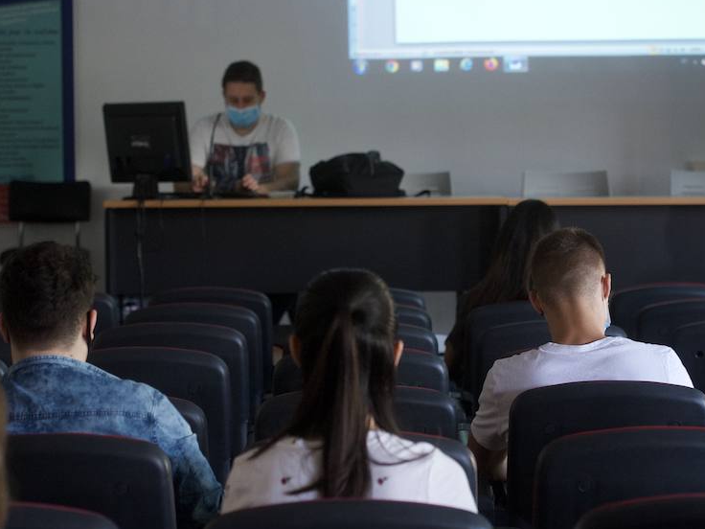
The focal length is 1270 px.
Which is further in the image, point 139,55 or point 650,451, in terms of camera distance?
point 139,55

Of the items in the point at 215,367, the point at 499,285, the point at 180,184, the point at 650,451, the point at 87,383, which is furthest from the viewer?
the point at 180,184

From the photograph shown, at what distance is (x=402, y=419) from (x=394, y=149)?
18.7 ft

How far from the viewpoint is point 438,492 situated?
2.01 m

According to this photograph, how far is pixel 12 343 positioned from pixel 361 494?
99 centimetres

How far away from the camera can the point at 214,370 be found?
316 centimetres

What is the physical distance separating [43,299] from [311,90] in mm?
5892

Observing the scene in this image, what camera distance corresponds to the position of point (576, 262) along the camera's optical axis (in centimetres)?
306

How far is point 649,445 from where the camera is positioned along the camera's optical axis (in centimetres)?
211

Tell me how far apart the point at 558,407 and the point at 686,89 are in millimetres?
5926

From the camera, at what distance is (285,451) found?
2.03 meters

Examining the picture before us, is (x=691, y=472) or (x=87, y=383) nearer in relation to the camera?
(x=691, y=472)

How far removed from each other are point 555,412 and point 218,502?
71 centimetres

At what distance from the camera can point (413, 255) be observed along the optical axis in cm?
684

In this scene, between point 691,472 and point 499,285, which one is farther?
point 499,285

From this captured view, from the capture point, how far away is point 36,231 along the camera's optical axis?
28.1 feet

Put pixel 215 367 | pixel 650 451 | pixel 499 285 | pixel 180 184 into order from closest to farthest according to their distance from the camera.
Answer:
pixel 650 451
pixel 215 367
pixel 499 285
pixel 180 184

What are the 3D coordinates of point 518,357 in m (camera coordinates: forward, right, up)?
(3.03, 0.40, -0.22)

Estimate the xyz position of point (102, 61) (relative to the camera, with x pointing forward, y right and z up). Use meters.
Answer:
(8.44, -1.64, 1.33)

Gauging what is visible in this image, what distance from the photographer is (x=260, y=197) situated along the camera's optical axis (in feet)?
22.3

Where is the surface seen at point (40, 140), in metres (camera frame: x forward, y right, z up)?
(8.51, -2.05, 0.82)

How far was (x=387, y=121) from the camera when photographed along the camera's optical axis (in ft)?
27.2

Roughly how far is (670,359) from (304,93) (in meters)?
5.61
